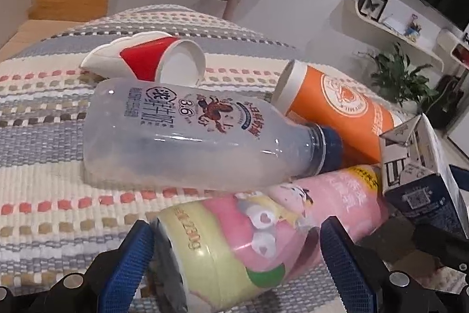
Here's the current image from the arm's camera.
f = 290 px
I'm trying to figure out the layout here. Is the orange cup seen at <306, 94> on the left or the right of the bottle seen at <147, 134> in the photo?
Right
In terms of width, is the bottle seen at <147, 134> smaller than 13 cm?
Yes
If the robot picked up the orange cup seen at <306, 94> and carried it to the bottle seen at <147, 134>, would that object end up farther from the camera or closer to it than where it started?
Closer
